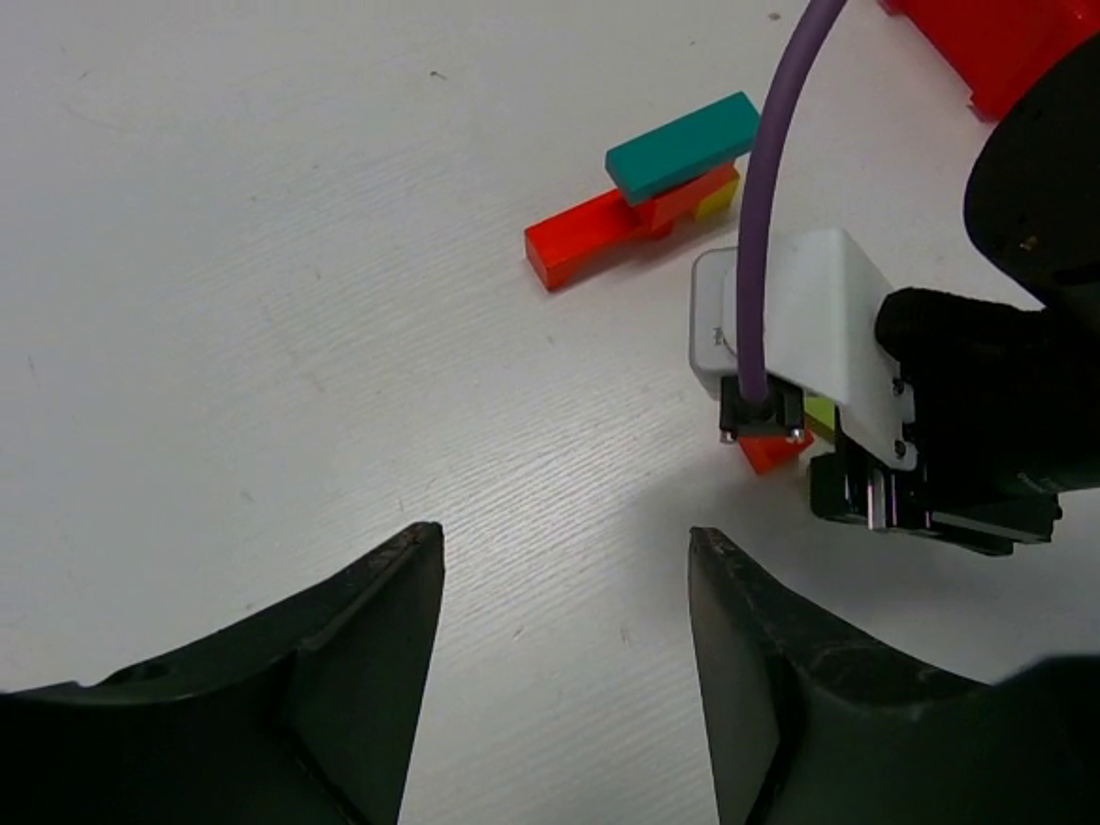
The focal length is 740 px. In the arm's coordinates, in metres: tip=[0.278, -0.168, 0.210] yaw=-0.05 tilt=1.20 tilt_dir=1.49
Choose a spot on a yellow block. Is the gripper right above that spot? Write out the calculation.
Yellow block: at (718, 202)
Going straight down, the gripper lands at: (548, 629)
Error right in the image ≈ 0.085 m
Error up in the image ≈ 0.222 m
Image right, in the arm's axes = (cos(yaw), sin(yaw)) = (cos(-0.05), sin(-0.05)) = (0.999, -0.050)
Image up, in the arm's axes = (-sin(yaw), cos(yaw)) = (0.050, 0.999)
Move = error right × image right + error up × image up = 0.085 × (0.999, -0.050) + 0.222 × (0.050, 0.999) = (0.096, 0.218) m
New position = tip + move = (0.278, -0.168) + (0.096, 0.218) = (0.374, 0.050) m
Length of the move = √(0.096² + 0.218²) = 0.238 m
Lined up (within 0.02 m)? 0.238 ≥ 0.02, so no
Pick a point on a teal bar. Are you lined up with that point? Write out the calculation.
Teal bar: at (709, 136)
Going straight down, the gripper lands at: (548, 629)
Error right in the image ≈ 0.069 m
Error up in the image ≈ 0.220 m
Image right, in the arm's axes = (cos(yaw), sin(yaw)) = (cos(-0.05), sin(-0.05)) = (0.999, -0.050)
Image up, in the arm's axes = (-sin(yaw), cos(yaw)) = (0.050, 0.999)
Move = error right × image right + error up × image up = 0.069 × (0.999, -0.050) + 0.220 × (0.050, 0.999) = (0.080, 0.216) m
New position = tip + move = (0.278, -0.168) + (0.080, 0.216) = (0.358, 0.048) m
Length of the move = √(0.080² + 0.216²) = 0.230 m
Lined up (within 0.02 m)? 0.230 ≥ 0.02, so no
